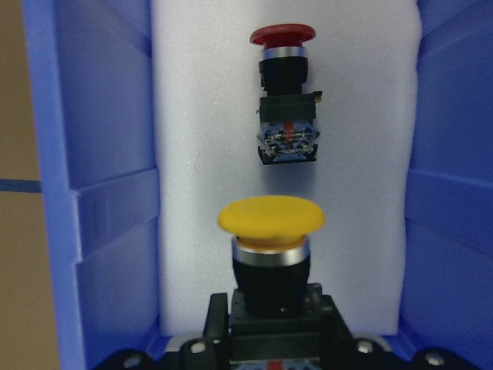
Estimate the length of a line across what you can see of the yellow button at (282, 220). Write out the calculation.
Physical size: about 4.6 cm
Opposite edges: (218, 220), (323, 220)
Apparent size = 323 - 218 = 105 px
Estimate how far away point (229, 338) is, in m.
0.13
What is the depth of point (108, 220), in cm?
17.1
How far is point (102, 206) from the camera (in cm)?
16.4
